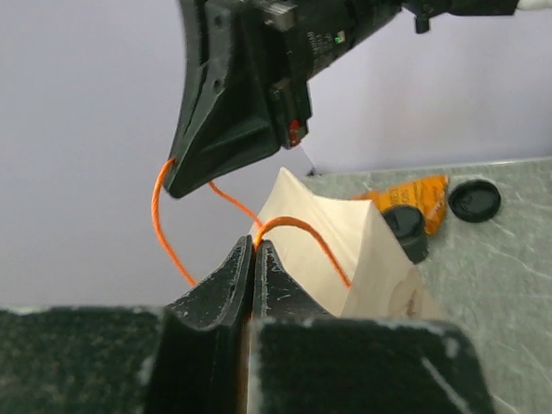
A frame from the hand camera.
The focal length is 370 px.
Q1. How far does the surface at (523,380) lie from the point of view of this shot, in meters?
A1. 0.529 m

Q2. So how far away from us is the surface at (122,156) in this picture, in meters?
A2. 0.678 m

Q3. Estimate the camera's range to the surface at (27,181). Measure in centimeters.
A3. 56.1 cm

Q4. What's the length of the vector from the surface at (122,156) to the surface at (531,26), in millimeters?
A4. 752 mm

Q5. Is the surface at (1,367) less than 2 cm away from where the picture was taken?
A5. no

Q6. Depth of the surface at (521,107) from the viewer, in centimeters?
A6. 72.3 cm

